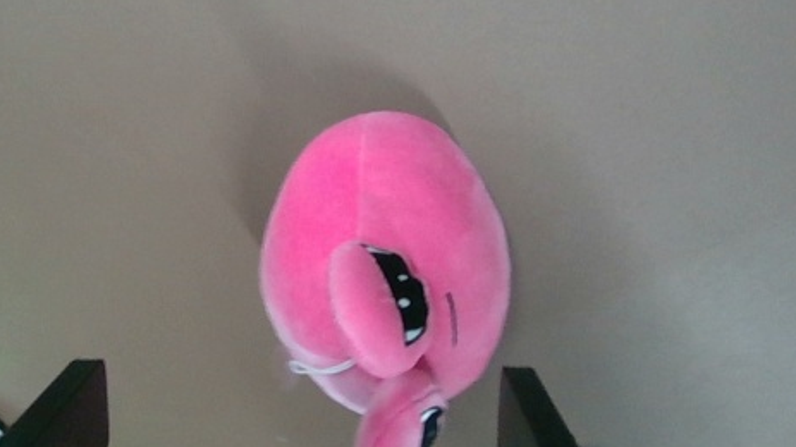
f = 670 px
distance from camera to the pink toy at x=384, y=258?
The pink toy at x=384, y=258 sits about 315 millimeters away.
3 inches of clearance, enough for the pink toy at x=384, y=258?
no
